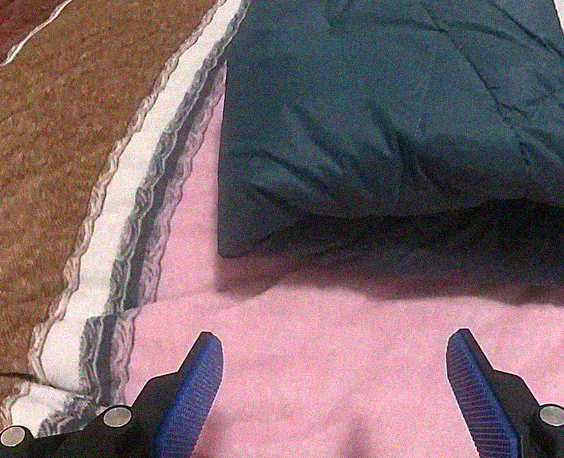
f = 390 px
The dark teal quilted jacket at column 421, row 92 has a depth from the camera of 15 cm.
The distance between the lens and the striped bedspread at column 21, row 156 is 28 cm.
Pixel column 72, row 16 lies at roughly 43 cm from the camera.
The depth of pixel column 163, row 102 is 31 cm.
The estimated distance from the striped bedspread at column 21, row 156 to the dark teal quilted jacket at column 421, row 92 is 31 cm.
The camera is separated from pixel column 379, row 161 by 15 cm.
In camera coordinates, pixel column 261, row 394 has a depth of 19 cm.
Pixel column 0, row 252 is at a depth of 23 cm.
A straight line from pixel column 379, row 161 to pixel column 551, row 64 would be 12 cm long.
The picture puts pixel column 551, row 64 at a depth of 16 cm.
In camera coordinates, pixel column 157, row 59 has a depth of 35 cm.
